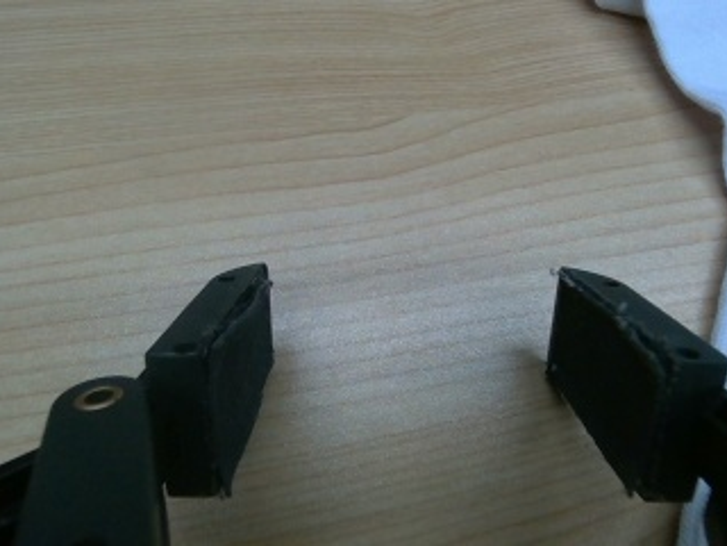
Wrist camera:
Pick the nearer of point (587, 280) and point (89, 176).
point (587, 280)
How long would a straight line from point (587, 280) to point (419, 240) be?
about 47 millimetres
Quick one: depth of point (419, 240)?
about 124 millimetres
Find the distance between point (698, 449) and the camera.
about 66 millimetres
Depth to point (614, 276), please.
about 118 millimetres
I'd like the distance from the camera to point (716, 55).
about 160 millimetres
